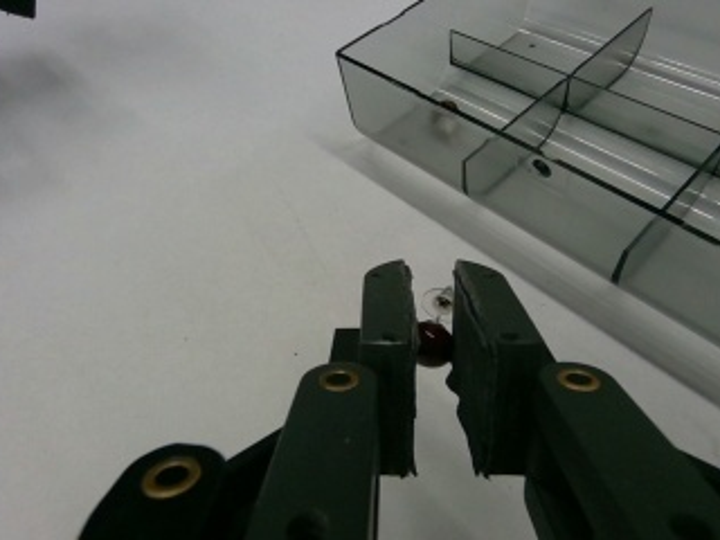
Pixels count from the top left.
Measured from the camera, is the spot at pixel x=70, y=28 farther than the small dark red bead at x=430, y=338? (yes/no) Yes.
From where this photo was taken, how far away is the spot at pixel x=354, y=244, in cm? ~18.1 centimetres.
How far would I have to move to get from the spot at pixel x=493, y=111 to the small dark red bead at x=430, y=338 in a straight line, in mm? ~146 millimetres.
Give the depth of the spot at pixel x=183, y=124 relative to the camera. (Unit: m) ~0.246 metres.
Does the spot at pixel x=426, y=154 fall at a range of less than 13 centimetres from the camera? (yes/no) No.
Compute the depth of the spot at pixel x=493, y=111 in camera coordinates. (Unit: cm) ~21.0 centimetres.
